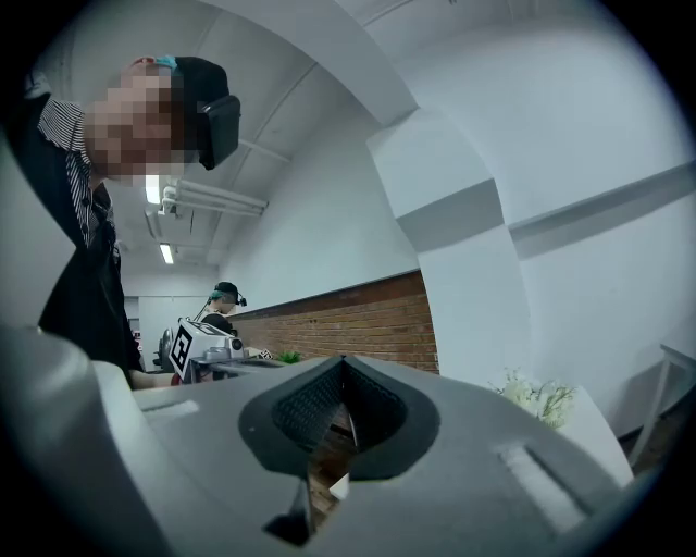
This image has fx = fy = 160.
Question: When you look at this photo, can you tell me which of the two, pixel (291,230) or the brick wall seen at (348,316), is positioned farther away from the camera that took it?
1) pixel (291,230)
2) the brick wall seen at (348,316)
Answer: 1

Question: When you look at this photo, can you tell me which of the two, pixel (260,275) or pixel (362,126), is positioned farther away from the camera that took it?
1) pixel (362,126)
2) pixel (260,275)
Answer: 2

Question: When you look at this photo, can you tell me which of the two, pixel (214,181) or pixel (494,313), is positioned farther away from the camera that took it?
1) pixel (494,313)
2) pixel (214,181)
Answer: 2

Question: When you look at this photo, can you tell me which of the two, pixel (376,298) or pixel (401,196), is positioned farther away from the camera that took it?
1) pixel (401,196)
2) pixel (376,298)
Answer: 2

Question: Please estimate how far pixel (214,181) lies from the brick wall seen at (348,316).
1) 2412 millimetres
2) 1119 millimetres
Answer: 1

